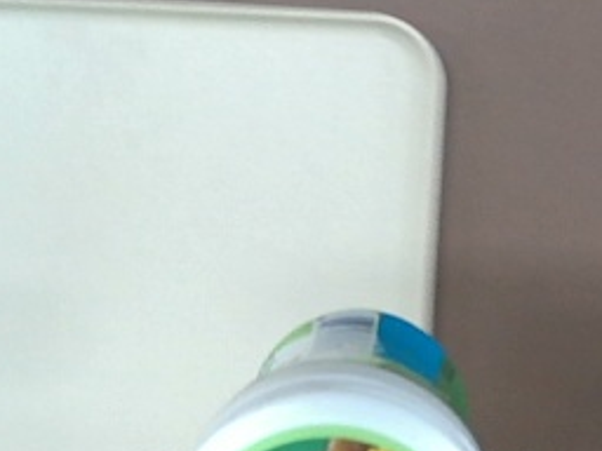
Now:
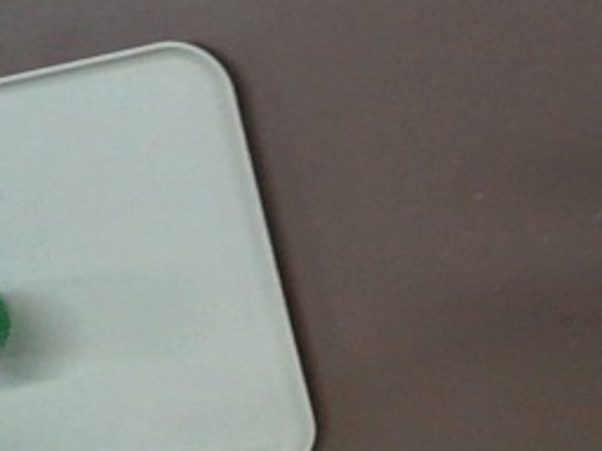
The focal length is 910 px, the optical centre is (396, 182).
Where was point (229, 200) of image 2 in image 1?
[390, 208]
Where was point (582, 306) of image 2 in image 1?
out of view
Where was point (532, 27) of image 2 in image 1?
out of view
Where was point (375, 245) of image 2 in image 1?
[534, 298]
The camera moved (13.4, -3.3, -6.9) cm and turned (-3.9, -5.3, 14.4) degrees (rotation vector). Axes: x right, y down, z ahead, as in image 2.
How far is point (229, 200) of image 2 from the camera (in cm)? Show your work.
Same point in image 1: (390, 208)
Lens distortion: small
Corrected for the turn = (390, 208) rotated by (3.9, 5.3, -14.4) degrees = (472, 137)
Shift in x = 472 - 229 = 243 px
Pixels from centre = 472 - 396 = 76 px
Depth = (focal length · move right - pixels from centre · move ahead) / shift = (910 · 13.4 - 76 · (-6.9)) / 243 = (12194 - (-524.4)) / 243 = 12718.4 / 243 = 52.3 cm
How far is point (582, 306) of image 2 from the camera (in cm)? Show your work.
Same point in image 1: out of view, so can't triangulate
Estimated depth ≈ 52.9 cm
